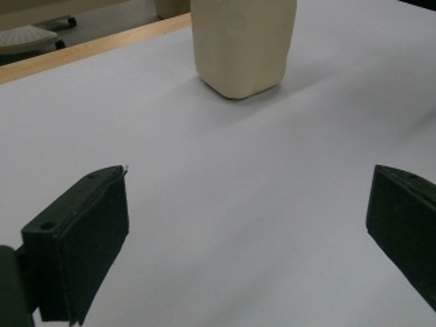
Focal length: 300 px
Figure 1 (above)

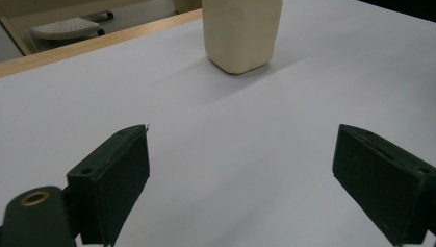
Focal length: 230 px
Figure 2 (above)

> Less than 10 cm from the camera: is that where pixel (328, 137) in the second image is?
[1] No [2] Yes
[1] No
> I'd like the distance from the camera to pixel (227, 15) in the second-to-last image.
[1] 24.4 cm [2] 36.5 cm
[1] 24.4 cm
